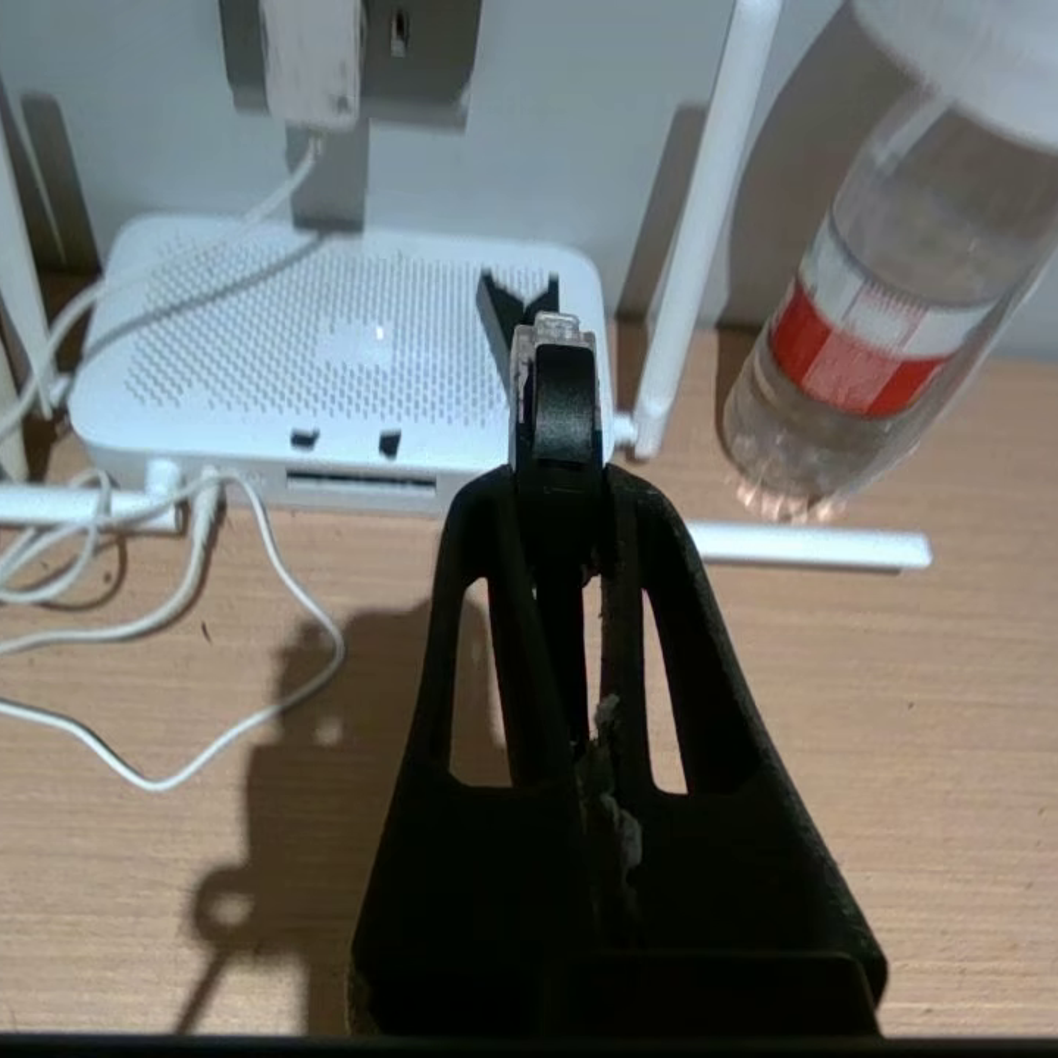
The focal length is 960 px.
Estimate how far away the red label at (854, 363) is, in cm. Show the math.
Actual span: about 5.4 cm
Opposite edges: (775, 323), (916, 395)
Span in the image = sqrt((916 - 775)^2 + (395 - 323)^2) = 158 px
Depth = focal length * actual span / span in the image = 960 * 5.4 / 158 = 32.8 cm
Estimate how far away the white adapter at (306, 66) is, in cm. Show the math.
Actual span: about 2.9 cm
Opposite edges: (265, 66), (362, 66)
Span in the image = 362 - 265 = 97 px
Depth = focal length * actual span / span in the image = 960 * 2.9 / 97 = 28.7 cm
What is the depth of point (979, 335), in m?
0.31
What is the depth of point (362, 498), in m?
0.36
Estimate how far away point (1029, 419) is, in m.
0.42
